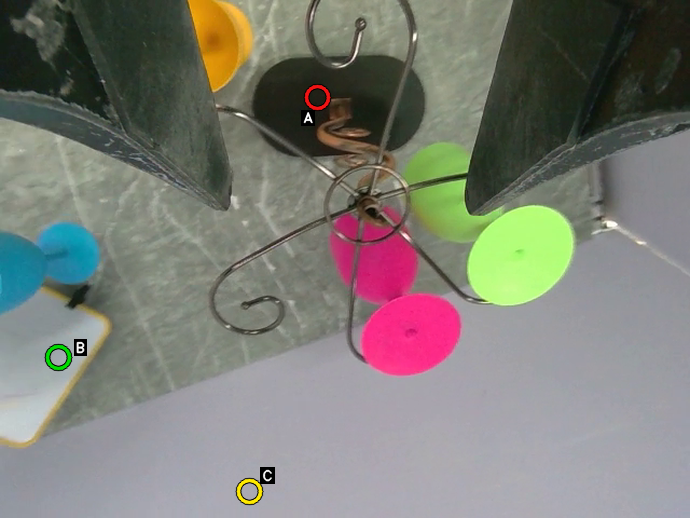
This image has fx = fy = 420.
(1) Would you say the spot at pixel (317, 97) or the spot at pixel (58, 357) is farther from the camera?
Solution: The spot at pixel (58, 357)
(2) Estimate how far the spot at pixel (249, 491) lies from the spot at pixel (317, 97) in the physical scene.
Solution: 0.510 metres
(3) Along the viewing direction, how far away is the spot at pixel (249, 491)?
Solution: 0.542 metres
